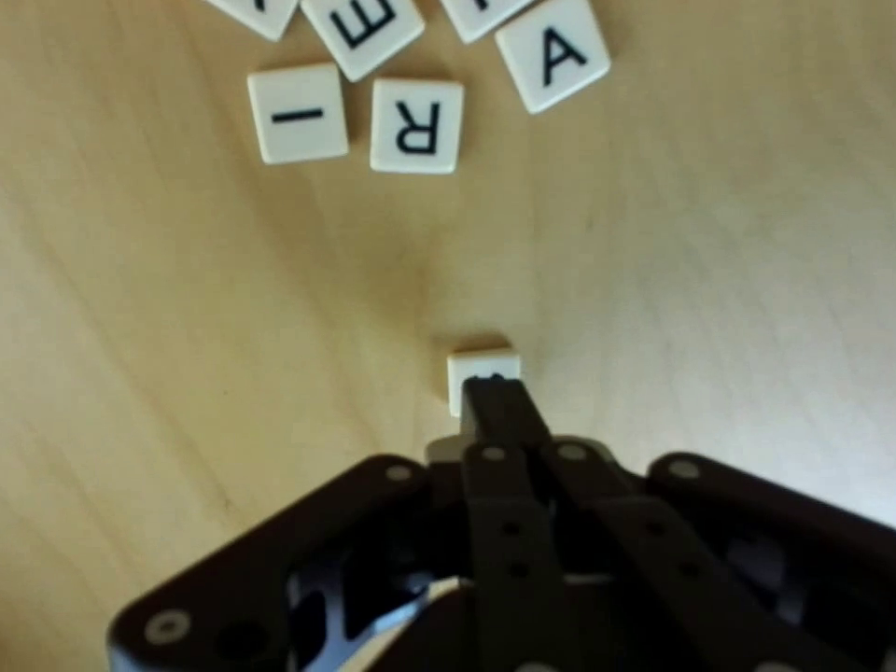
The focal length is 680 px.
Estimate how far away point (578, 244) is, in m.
0.166
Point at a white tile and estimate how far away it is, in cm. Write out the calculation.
Pixel: (550, 43)
Edges: (509, 71), (599, 30)
Apparent size = sqrt((599 - 509)**2 + (71 - 30)**2) = 99 px
Actual size ~ 1.9 cm
Distance from the camera = focal length * actual size / apparent size = 680 * 1.9 / 99 = 13.1 cm
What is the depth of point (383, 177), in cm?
15.5
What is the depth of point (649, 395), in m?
0.190
